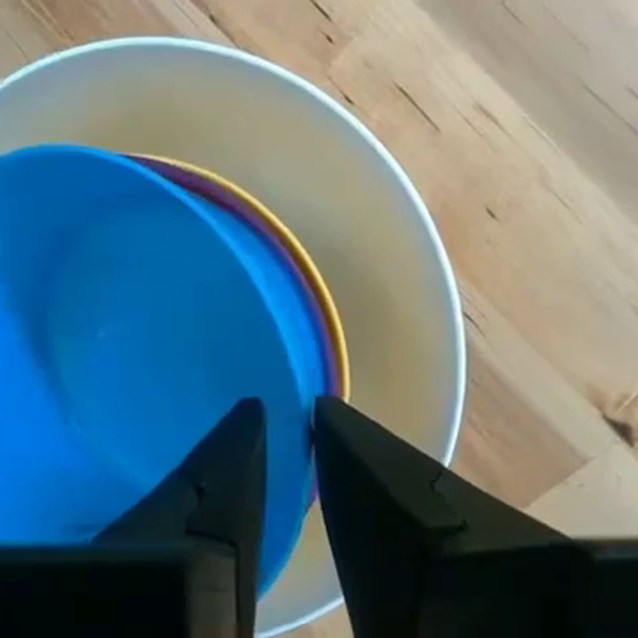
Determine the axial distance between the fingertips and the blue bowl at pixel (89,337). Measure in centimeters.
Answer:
4.2 centimeters
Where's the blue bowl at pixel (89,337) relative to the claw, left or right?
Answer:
Left
